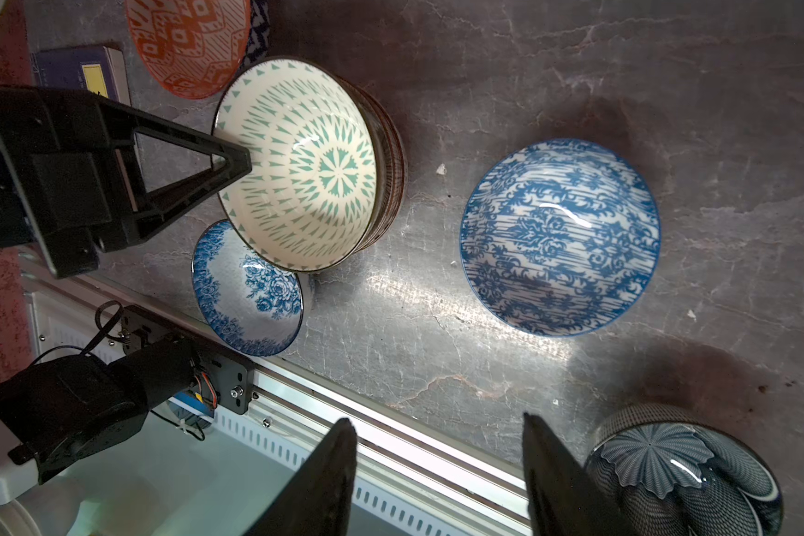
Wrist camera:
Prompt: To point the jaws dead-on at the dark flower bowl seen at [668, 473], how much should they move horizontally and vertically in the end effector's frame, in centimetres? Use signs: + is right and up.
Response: (+18.8, -16.7)

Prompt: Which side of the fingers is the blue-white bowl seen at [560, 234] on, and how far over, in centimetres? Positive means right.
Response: +9.5

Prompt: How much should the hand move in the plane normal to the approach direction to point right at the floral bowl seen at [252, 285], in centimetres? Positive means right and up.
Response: (-19.0, -7.7)

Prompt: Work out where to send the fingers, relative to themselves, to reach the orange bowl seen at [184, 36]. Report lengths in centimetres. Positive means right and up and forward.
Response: (-22.1, +13.0, +25.8)

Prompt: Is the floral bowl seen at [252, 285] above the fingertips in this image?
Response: yes

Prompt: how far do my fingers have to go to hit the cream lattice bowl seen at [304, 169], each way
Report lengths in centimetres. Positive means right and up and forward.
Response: (-10.0, +4.0, +17.4)

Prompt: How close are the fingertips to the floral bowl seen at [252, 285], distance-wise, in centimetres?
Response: 29.5

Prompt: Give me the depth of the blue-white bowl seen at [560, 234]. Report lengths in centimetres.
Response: 23.8

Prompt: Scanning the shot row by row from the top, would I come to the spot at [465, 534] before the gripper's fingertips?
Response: no

